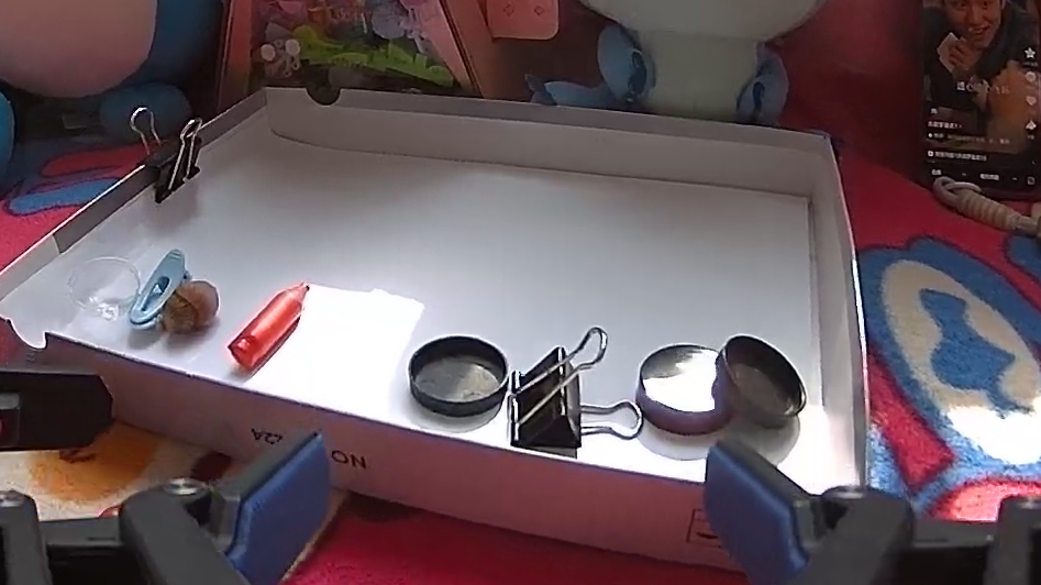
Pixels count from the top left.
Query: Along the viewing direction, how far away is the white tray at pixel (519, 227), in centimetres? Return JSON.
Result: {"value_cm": 35.9}
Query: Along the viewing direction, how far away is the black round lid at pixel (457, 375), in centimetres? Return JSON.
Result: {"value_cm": 27.3}
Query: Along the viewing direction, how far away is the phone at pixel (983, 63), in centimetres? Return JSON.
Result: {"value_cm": 39.0}
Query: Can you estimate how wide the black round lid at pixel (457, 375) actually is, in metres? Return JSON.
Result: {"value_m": 0.033}
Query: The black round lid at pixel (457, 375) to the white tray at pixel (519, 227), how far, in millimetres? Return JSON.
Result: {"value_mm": 102}
